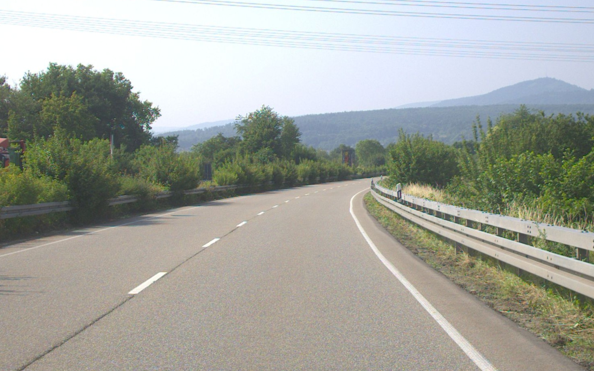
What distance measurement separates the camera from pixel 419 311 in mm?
16184

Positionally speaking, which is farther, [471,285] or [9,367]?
[471,285]

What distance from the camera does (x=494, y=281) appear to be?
21202mm

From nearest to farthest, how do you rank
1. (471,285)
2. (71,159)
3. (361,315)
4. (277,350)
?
1. (277,350)
2. (361,315)
3. (471,285)
4. (71,159)

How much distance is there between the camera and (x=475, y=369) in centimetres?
1114

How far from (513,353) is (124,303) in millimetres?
6276

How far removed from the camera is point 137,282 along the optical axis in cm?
2041

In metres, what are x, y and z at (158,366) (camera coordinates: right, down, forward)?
(-1.13, 1.47, 11.41)

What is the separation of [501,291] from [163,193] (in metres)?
42.8

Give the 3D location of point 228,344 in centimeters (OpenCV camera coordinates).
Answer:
(-63, 146, 1285)

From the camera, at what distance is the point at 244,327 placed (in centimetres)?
1434

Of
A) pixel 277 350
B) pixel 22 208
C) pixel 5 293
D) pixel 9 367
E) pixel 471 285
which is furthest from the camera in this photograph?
pixel 22 208

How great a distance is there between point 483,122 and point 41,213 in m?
20.1

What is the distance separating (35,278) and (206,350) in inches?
373

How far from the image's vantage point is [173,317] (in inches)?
605

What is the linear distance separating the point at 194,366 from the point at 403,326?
147 inches

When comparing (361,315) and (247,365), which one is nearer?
(247,365)

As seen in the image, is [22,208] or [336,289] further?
[22,208]

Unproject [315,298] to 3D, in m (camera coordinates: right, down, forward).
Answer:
(0.24, 1.44, 17.80)

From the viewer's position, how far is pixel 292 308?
54.2ft

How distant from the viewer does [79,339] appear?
13.2m

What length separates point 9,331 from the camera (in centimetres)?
1392

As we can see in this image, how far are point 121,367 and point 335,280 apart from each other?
973cm
